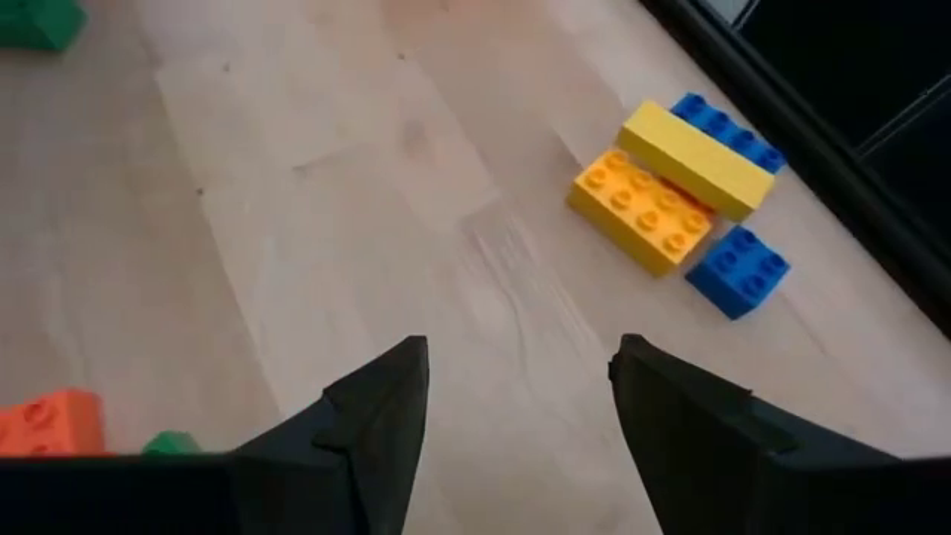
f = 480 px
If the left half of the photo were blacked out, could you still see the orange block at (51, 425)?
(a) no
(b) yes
(a) no
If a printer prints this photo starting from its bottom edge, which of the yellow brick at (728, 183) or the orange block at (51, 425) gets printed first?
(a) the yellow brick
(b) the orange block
(b) the orange block
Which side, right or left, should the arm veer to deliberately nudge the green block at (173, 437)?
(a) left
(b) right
(a) left
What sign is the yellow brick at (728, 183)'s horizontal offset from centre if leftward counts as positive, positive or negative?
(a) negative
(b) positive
(a) negative
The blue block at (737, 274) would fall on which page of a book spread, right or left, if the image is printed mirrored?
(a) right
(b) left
(b) left
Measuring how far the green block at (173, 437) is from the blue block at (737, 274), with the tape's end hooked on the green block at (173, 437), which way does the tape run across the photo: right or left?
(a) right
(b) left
(a) right
